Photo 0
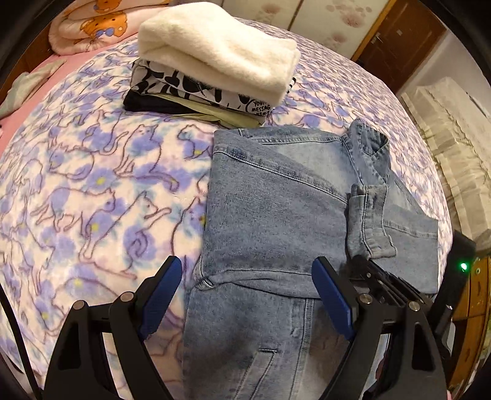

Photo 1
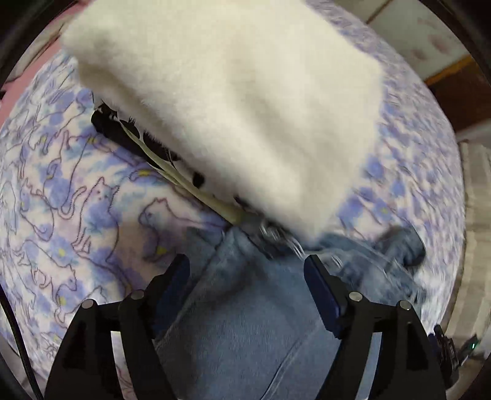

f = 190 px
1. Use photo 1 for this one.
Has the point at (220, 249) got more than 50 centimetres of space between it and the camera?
no
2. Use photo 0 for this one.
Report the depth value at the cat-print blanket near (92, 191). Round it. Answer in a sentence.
The depth at the cat-print blanket near (92, 191) is 20 centimetres.
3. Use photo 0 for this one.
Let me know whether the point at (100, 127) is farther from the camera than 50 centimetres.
no
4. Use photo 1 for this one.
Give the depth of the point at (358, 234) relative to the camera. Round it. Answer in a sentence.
From the lens, the point at (358, 234) is about 24 centimetres away.
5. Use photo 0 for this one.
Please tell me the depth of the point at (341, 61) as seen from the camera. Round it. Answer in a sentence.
The camera sees the point at (341, 61) at a depth of 76 centimetres.
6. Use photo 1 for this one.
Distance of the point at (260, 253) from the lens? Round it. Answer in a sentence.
The estimated depth of the point at (260, 253) from the camera is 20 centimetres.
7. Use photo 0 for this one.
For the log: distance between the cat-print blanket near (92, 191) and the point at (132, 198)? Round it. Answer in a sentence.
The segment joining the cat-print blanket near (92, 191) and the point at (132, 198) has a length of 7 centimetres.
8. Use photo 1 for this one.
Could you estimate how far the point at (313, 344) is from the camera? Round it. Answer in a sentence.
In camera coordinates, the point at (313, 344) has a depth of 20 centimetres.
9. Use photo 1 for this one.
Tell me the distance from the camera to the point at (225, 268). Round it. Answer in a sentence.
In camera coordinates, the point at (225, 268) has a depth of 19 centimetres.
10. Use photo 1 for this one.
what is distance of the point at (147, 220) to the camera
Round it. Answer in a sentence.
The point at (147, 220) lies at roughly 19 centimetres from the camera.
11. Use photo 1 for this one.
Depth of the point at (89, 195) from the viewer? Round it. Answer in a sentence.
The depth of the point at (89, 195) is 17 centimetres.
